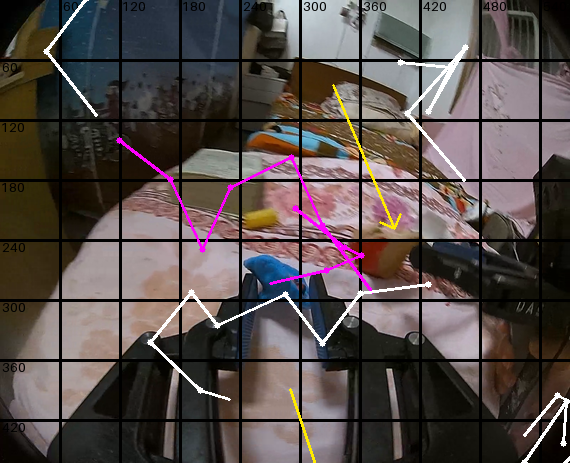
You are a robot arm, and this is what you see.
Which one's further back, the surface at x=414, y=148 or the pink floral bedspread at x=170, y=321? Farther: the surface at x=414, y=148
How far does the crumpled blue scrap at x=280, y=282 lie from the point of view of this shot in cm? 11.4 cm or so.
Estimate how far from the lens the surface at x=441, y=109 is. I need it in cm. Roughly 147.4 cm.
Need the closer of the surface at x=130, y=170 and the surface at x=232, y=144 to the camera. The surface at x=130, y=170 is closer.
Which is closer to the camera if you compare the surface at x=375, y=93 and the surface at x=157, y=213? The surface at x=157, y=213, by the look of it.
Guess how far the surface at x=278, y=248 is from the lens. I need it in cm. I'd estimate 17.9 cm.
